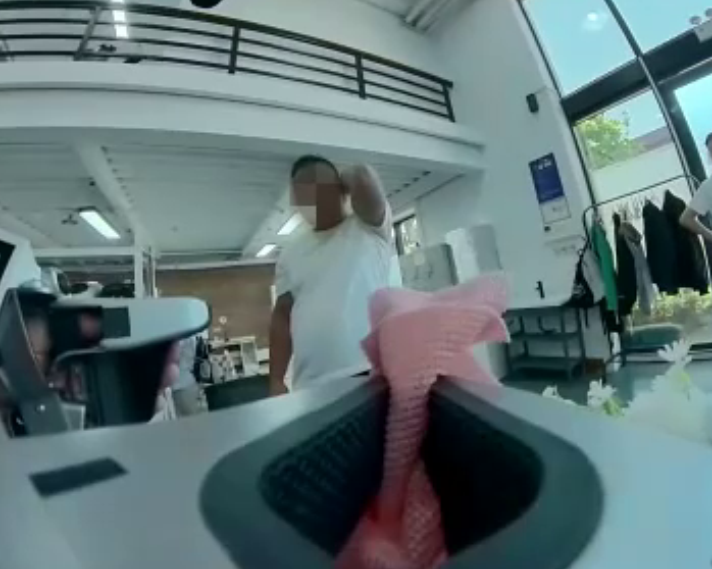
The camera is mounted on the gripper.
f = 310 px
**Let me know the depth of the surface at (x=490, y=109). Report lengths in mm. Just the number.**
2918

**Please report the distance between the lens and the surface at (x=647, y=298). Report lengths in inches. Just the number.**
68.4

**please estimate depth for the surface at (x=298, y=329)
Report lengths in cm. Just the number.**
107.7

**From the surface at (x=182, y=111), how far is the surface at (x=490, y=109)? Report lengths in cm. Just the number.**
311.8

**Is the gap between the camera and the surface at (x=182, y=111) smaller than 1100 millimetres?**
No.

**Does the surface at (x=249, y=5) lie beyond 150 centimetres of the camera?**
Yes.

